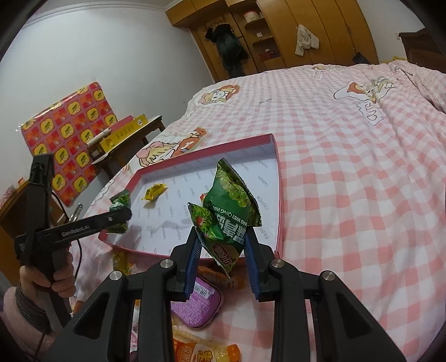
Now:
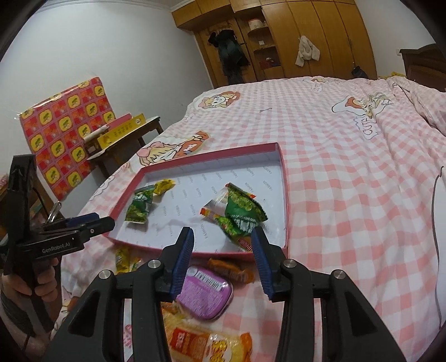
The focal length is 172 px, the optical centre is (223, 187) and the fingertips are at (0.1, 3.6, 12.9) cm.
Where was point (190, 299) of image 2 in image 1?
[178, 306]
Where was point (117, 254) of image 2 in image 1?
[114, 259]
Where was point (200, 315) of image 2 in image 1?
[188, 323]
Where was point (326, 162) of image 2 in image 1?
[327, 152]
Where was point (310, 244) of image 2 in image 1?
[308, 247]
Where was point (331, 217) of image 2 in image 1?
[333, 215]
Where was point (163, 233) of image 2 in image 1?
[156, 235]
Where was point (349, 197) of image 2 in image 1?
[353, 191]
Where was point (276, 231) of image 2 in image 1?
[271, 232]
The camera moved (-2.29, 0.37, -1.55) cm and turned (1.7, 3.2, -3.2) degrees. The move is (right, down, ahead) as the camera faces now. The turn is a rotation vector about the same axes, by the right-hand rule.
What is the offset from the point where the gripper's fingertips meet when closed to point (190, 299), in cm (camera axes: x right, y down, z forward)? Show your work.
Match in image 1: (178, 306)
Lens distortion: too large to triangulate
Depth by eye ≈ 14.0 cm
Right of the camera ≈ -3.3 cm
Down from the camera ≈ 11.0 cm
Offset = (right, down, depth) - fingertips = (-3.3, 11.0, 14.0) - (0.1, 3.6, 12.9) = (-3.4, 7.4, 1.1) cm
Between the fingers? no
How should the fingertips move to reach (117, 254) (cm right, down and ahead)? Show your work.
Match in image 1: (114, 259)
Lens distortion: too large to triangulate
Depth by eye ≈ 20.7 cm
Right of the camera ≈ -15.8 cm
Down from the camera ≈ 10.1 cm
Offset = (right, down, depth) - fingertips = (-15.8, 10.1, 20.7) - (0.1, 3.6, 12.9) = (-15.9, 6.5, 7.8) cm
Between the fingers? no
